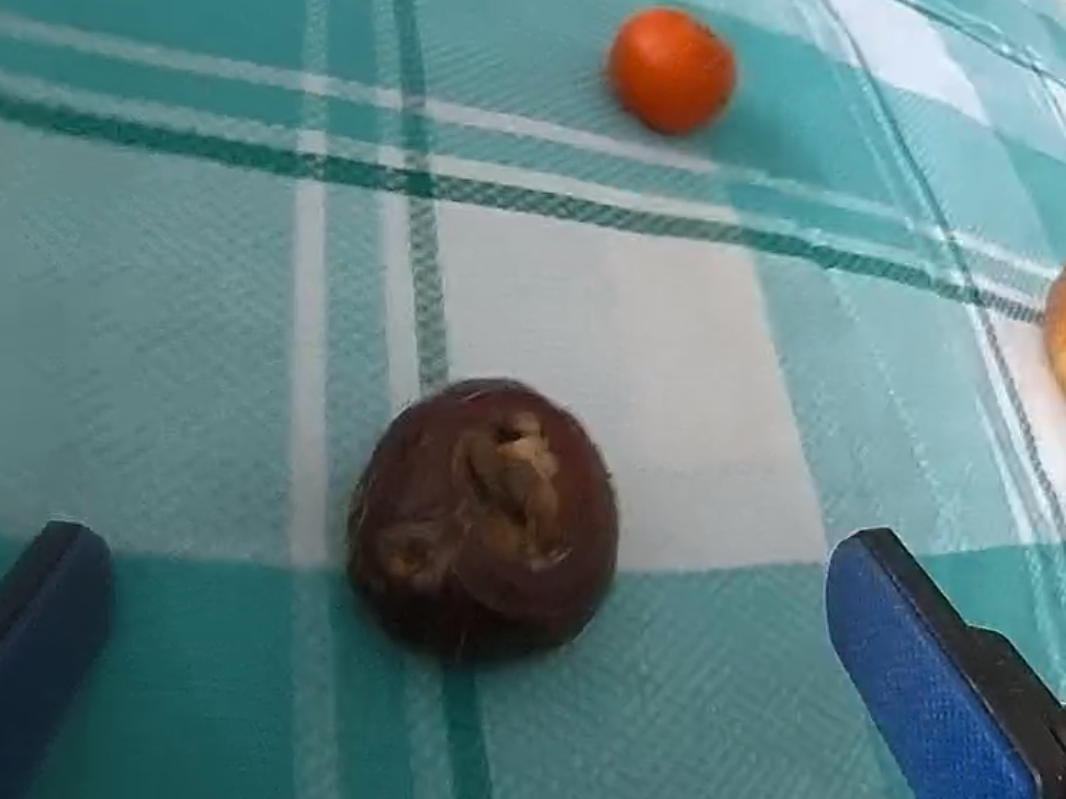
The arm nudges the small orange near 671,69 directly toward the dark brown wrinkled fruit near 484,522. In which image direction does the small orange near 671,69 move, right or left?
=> left
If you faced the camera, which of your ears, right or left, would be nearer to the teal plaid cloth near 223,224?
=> right
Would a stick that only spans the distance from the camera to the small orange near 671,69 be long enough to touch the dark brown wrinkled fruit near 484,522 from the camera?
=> yes
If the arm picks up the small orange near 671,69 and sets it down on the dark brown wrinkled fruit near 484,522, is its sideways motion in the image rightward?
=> no
